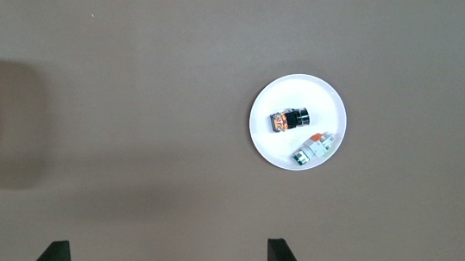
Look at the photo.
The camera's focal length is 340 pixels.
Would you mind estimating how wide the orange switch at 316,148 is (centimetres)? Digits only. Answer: 3.9
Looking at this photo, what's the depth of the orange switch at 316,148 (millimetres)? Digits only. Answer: 622
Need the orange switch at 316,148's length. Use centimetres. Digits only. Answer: 8.1
